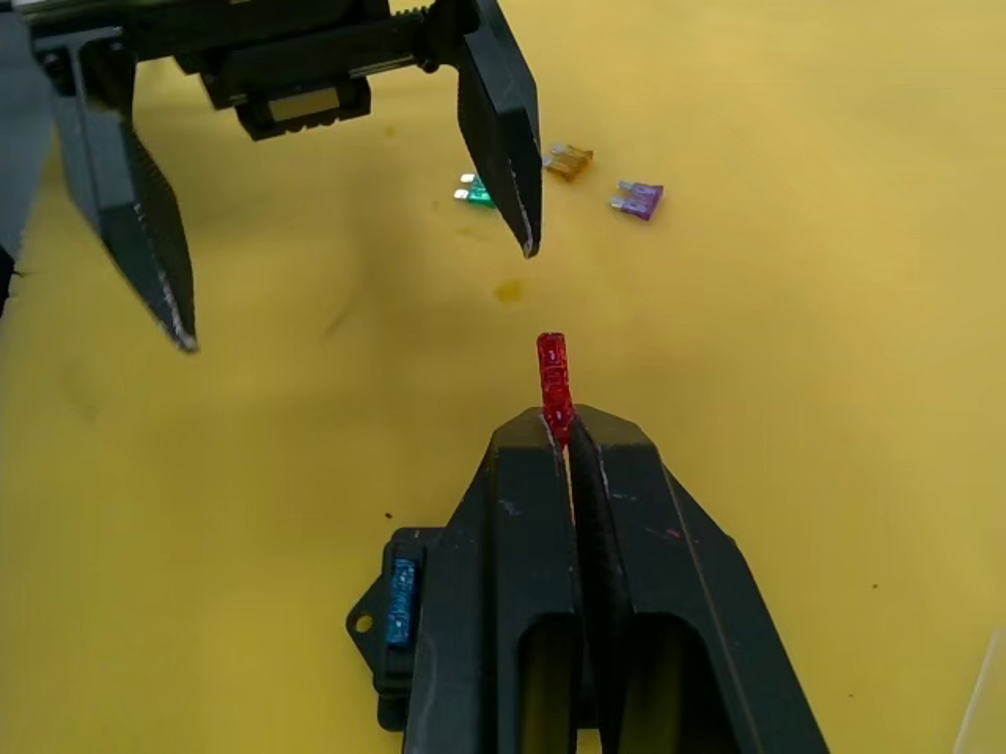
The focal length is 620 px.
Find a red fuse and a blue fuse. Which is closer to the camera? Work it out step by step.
Red fuse: at (554, 369), depth ≈ 10.2 cm
Blue fuse: at (403, 577), depth ≈ 14.6 cm
Compare the depths: 10.2 < 14.6
Closer to the camera: red fuse
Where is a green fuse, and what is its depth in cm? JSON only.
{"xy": [462, 195], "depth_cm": 25.4}
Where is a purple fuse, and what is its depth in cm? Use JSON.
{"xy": [637, 200], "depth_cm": 25.4}
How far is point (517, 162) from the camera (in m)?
0.150
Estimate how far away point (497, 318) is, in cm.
22.5
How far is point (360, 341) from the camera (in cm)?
21.8
